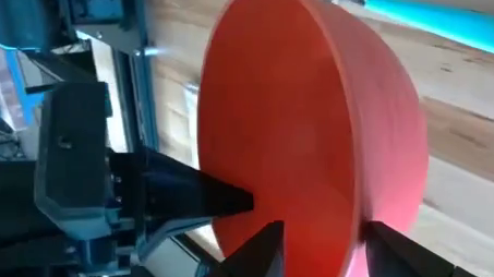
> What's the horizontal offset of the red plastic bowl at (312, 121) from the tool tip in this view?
My estimate is 0.003 m to the left.
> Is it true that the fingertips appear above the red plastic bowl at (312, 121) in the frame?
No.
